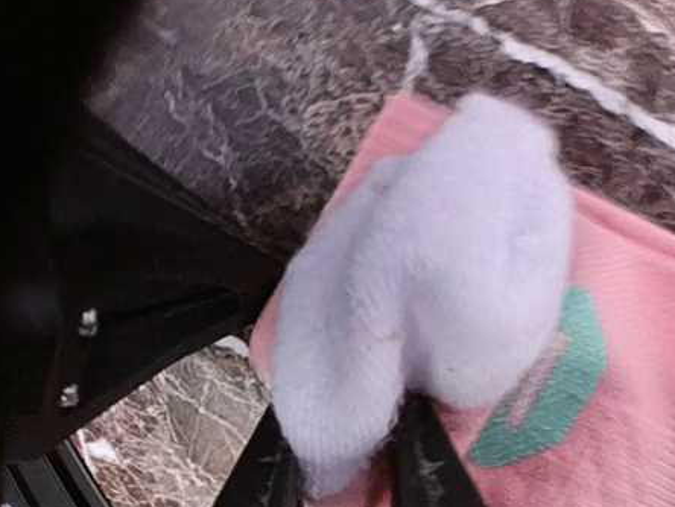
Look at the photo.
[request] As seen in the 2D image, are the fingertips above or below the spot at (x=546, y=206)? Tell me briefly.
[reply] The fingertips appear below the spot at (x=546, y=206) in the 2D image.
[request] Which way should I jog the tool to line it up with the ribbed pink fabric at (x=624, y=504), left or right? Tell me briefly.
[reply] Looks like right.
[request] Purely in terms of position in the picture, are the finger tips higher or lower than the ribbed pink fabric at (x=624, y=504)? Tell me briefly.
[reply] The finger tips are higher in the picture.
